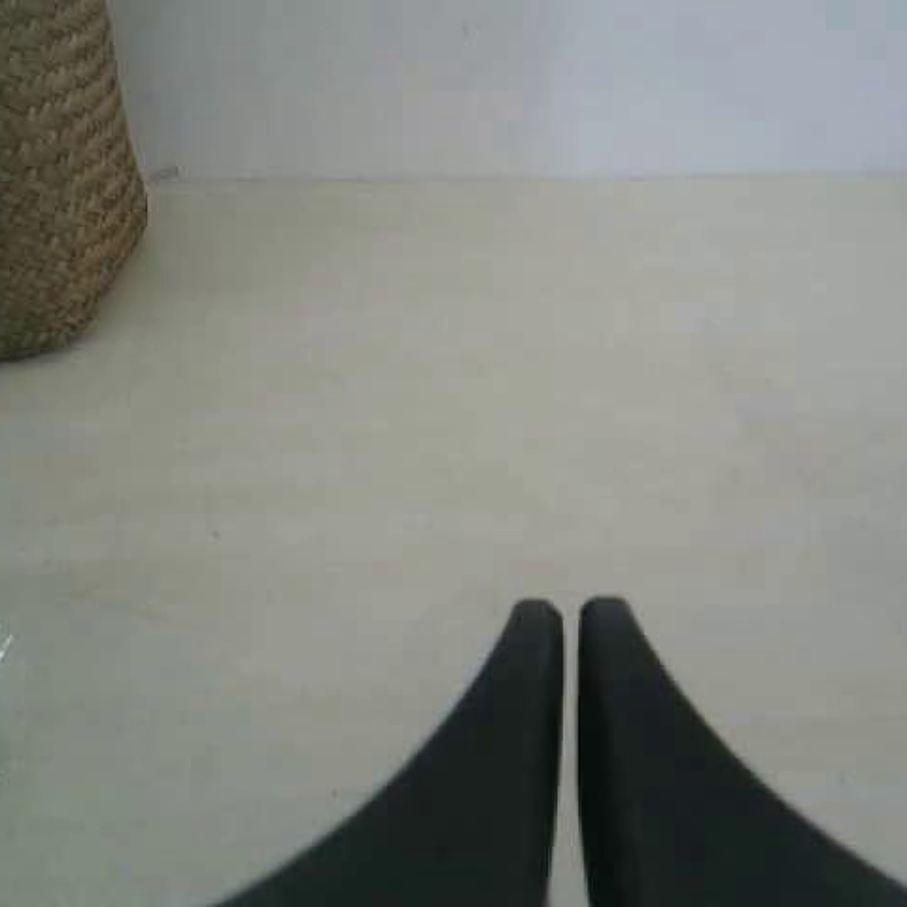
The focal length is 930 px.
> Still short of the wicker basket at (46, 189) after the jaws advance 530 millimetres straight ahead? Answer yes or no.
No
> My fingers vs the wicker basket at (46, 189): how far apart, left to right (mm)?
Left by 244 millimetres
